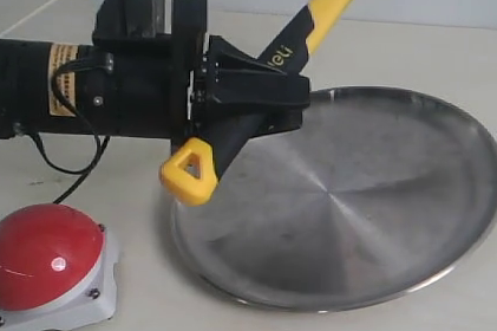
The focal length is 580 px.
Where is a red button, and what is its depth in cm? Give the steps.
Location: (39, 253)
Endpoints: (17, 211), (60, 295)
Apparent span = √((60 - 17)² + (295 - 211)²) = 94 px
Actual span ≈ 6.7 cm
Depth = focal length × actual span / apparent span = 580 × 6.7 / 94 = 41.3 cm
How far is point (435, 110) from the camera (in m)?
0.486
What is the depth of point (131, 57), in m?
0.342
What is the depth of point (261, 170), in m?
0.495
